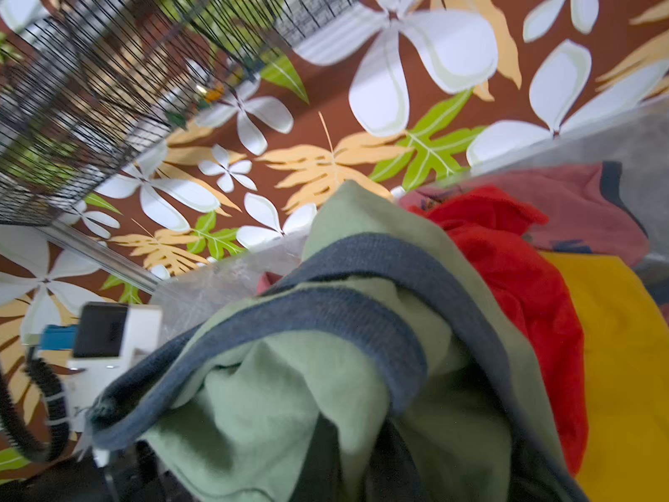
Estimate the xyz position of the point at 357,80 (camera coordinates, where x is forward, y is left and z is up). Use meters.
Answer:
(0.368, -0.031, 0.209)

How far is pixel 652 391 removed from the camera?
0.593 ft

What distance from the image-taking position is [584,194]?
294 millimetres

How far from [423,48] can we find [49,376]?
1.444 ft

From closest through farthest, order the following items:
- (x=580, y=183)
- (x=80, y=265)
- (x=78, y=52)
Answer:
1. (x=580, y=183)
2. (x=78, y=52)
3. (x=80, y=265)

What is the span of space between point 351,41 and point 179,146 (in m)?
0.326

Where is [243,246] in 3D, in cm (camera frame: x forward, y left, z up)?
(68.0, 21.6, 1.0)

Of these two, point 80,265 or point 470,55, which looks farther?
point 80,265

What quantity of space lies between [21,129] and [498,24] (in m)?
0.684

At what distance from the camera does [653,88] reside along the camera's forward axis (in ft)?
1.087

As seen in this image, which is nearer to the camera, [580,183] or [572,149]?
[580,183]

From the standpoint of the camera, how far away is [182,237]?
68.0 cm

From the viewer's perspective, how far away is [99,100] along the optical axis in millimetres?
424

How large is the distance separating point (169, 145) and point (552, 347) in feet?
1.872

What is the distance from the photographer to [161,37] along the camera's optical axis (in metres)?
0.355

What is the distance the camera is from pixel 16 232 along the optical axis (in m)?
0.637

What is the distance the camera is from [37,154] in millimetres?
504

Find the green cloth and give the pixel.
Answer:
(274, 391)
